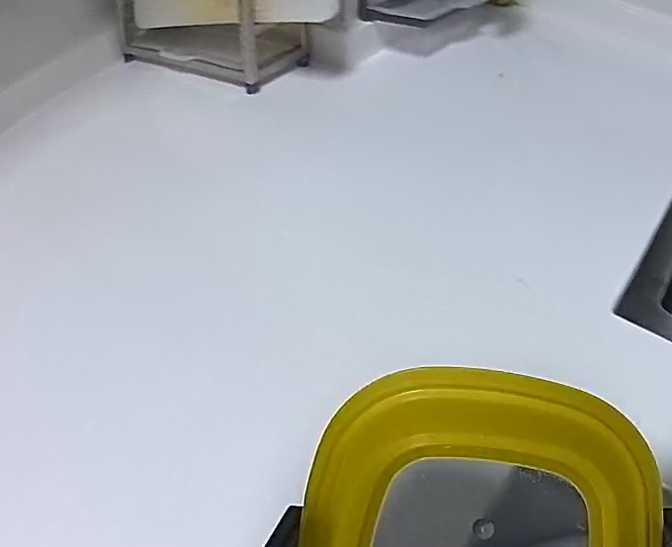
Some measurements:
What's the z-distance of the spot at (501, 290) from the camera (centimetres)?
Somewhere near 34.1 cm.
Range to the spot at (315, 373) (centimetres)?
Looks like 30.6 cm.
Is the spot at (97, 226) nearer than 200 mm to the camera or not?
No
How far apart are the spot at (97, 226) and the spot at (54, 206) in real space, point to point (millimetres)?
Roughly 60 mm.
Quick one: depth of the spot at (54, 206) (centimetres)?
That's 44.3 cm.
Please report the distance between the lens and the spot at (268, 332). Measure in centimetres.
Somewhere near 32.9 cm.
